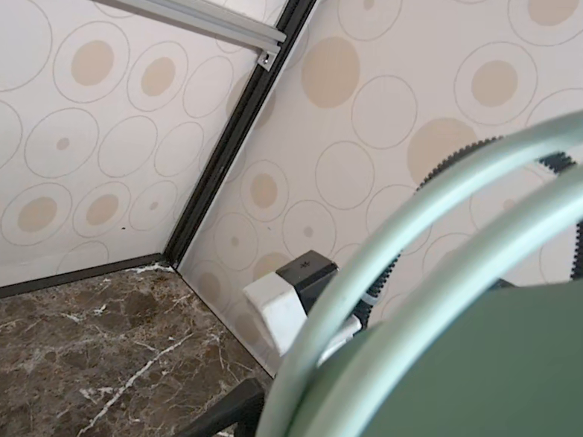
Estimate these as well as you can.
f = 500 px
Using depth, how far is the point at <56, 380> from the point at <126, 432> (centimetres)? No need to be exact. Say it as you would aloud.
eleven centimetres

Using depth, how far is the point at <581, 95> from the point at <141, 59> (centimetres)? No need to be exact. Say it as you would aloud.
fifty-seven centimetres

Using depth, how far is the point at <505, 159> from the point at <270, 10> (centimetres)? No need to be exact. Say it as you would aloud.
seventy-seven centimetres

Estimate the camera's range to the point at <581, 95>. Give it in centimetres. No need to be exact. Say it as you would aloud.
sixty-six centimetres

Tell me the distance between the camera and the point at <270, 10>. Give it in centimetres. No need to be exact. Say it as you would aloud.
seventy-nine centimetres

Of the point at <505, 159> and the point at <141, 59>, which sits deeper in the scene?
the point at <141, 59>

